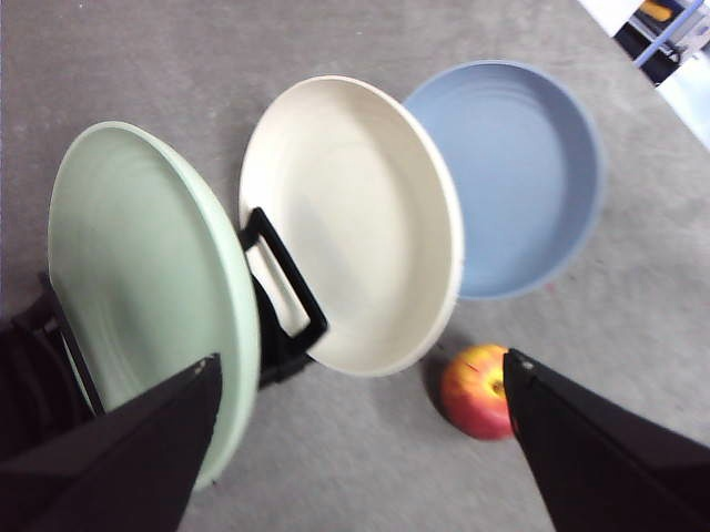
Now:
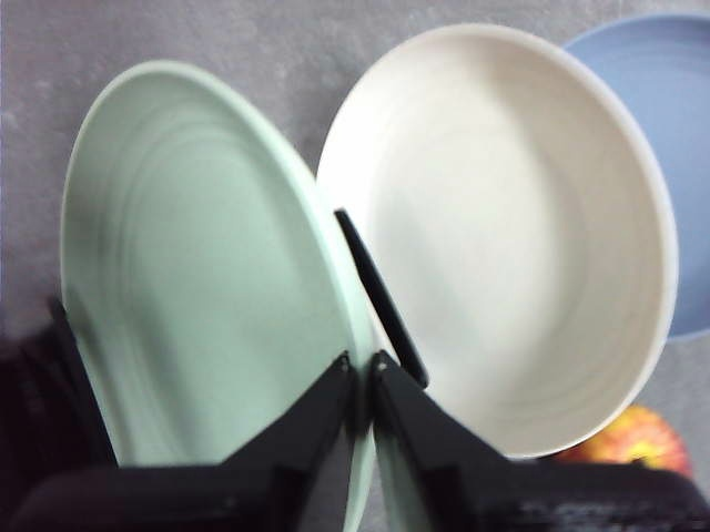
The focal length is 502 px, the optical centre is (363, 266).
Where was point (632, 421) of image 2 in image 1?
[489, 355]
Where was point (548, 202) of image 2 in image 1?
[393, 189]
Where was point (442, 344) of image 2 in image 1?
[340, 303]
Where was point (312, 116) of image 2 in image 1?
[239, 147]
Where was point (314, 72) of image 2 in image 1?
[240, 113]
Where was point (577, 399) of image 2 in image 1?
[419, 318]
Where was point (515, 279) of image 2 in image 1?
[381, 246]
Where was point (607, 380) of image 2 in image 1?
[432, 299]
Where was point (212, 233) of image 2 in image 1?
[160, 210]
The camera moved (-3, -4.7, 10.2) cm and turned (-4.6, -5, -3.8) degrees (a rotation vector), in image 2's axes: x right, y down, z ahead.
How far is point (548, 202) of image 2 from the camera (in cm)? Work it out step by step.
Match in image 1: (393, 189)
Lens distortion: small
With the camera's turn undone = (393, 189) rotated by (4.6, 5, 3.8) degrees = (445, 150)
Shift in x = 445 − 548 = -103 px
Pixels from centre = 445 − 363 = 82 px
Depth = (focal length × move right − pixels from centre × move ahead) ÷ shift = (502 × (-3) − 82 × 10.2) ÷ (-103) = (-1506 − 836.4) ÷ (-103) = -2342.4 ÷ (-103) = 22.7 cm
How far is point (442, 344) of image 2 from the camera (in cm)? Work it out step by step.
Match in image 1: (340, 303)
Lens distortion: small
With the camera's turn undone = (340, 303) rotated by (4.6, 5, 3.8) degrees = (383, 262)
Shift in y = 262 − 344 = -82 px
Pixels from centre = 262 − 266 = -4 px
Depth = (focal length × move down − pixels from centre × move ahead) ÷ shift = (502 × (-4.7) − (-4) × 10.2) ÷ (-82) = (-2359.4 − (-40.8)) ÷ (-82) = -2318.6 ÷ (-82) = 28.3 cm
